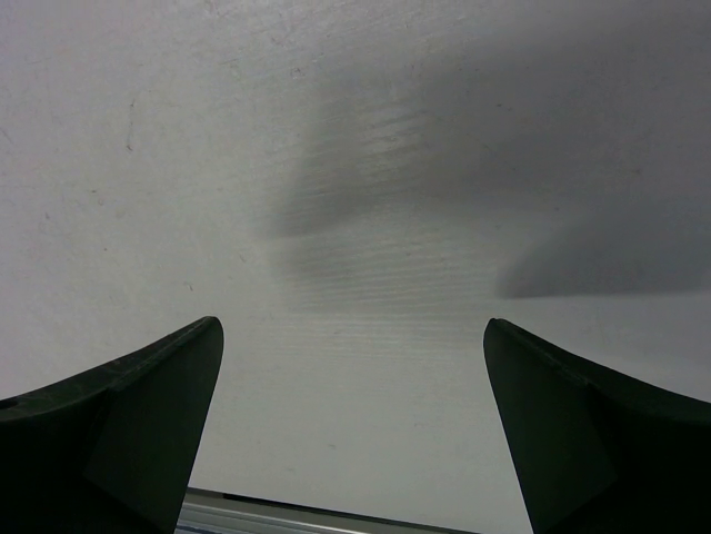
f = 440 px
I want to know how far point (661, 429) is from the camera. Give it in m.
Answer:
0.061
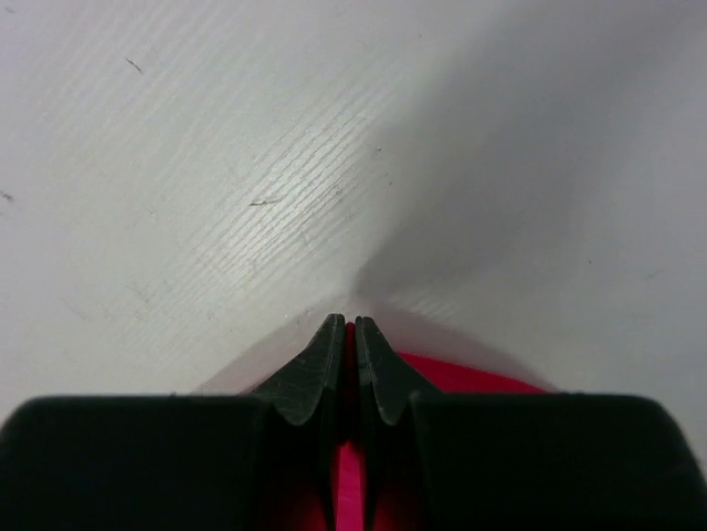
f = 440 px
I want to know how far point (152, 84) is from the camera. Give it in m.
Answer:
0.146
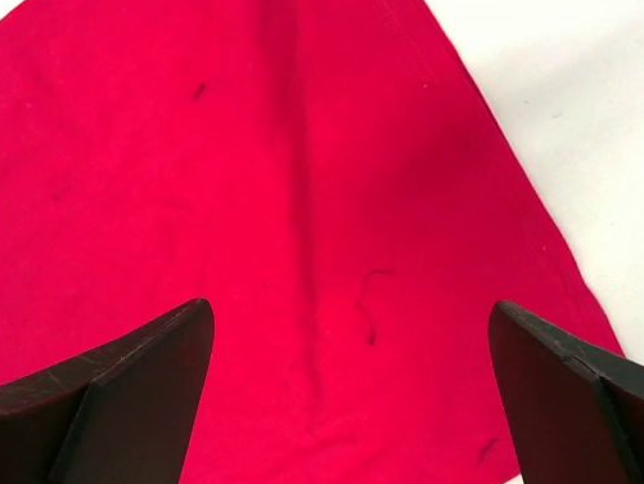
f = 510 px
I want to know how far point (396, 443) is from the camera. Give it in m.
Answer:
0.347
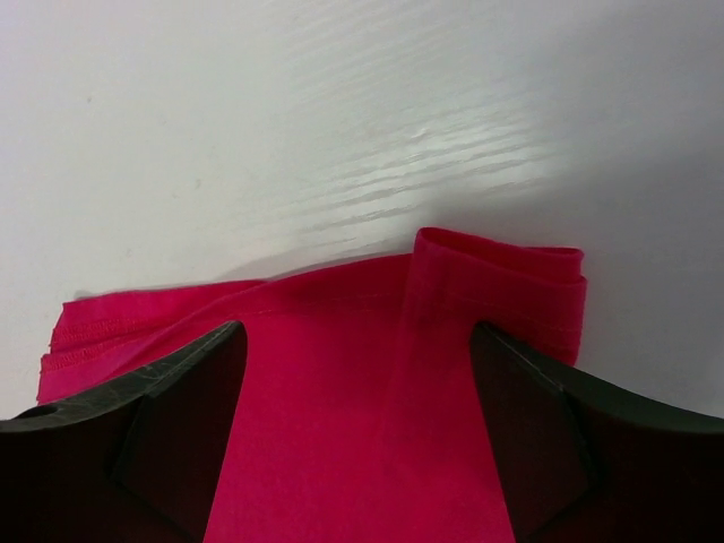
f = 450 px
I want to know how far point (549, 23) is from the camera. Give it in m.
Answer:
0.118
